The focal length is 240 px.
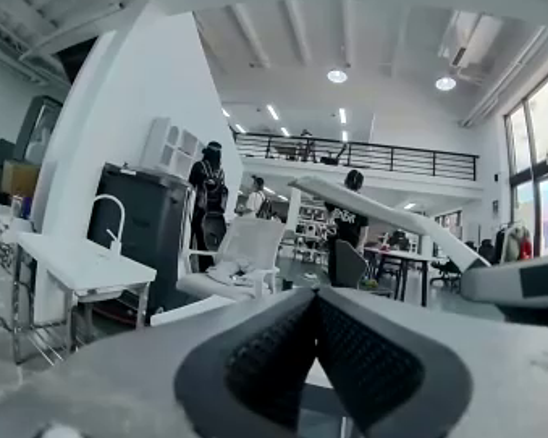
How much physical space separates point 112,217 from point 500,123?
736.3 centimetres

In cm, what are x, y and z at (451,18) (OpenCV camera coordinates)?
(335.6, -372.0, 288.9)

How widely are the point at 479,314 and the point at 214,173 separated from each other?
3830 millimetres

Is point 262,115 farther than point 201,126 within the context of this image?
Yes

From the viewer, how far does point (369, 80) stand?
6.198m

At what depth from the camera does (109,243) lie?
1550mm

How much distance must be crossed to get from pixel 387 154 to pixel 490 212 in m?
3.152

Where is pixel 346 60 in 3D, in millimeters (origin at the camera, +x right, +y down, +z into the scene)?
(2039, -4537, 5843)

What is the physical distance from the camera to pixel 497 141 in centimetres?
423.1

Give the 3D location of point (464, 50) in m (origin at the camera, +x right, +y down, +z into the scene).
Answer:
(3.537, -3.018, 3.000)

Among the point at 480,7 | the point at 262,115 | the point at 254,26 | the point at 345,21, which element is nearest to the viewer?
the point at 480,7

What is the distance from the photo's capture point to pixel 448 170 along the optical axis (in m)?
5.534

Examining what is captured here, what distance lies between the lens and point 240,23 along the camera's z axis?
16.942 feet

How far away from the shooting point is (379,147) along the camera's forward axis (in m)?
6.295

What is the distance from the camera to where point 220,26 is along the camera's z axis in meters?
5.477

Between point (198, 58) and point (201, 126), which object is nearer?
point (198, 58)

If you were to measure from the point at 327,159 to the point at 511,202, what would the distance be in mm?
4889

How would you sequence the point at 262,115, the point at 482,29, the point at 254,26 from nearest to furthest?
1. the point at 482,29
2. the point at 254,26
3. the point at 262,115

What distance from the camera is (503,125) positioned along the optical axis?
4.076m

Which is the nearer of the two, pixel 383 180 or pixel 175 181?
pixel 175 181

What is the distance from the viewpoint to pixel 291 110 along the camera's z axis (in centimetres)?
729.9

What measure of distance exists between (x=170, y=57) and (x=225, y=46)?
15.879 feet

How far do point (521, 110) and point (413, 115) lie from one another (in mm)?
2972
